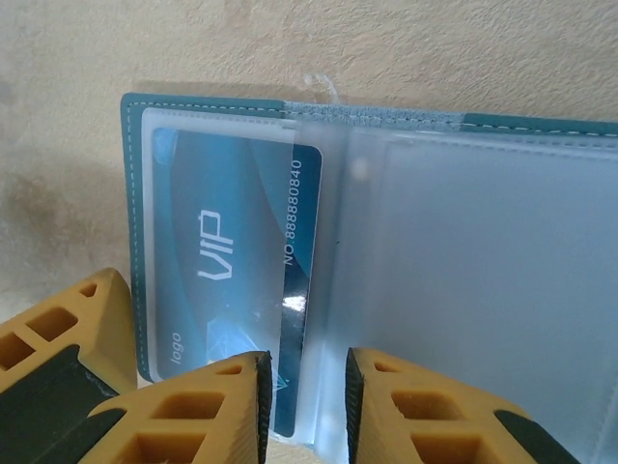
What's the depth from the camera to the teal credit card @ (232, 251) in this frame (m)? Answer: About 0.107 m.
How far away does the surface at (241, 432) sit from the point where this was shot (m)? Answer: The camera is 0.063 m from the surface at (241, 432).
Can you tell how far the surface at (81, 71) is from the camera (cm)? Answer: The depth is 13.3 cm.
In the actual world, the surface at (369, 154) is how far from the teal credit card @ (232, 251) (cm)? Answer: Close to 4.6 cm.
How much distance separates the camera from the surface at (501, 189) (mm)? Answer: It's 83 mm away.
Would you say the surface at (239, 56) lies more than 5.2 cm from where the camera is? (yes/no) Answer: Yes.
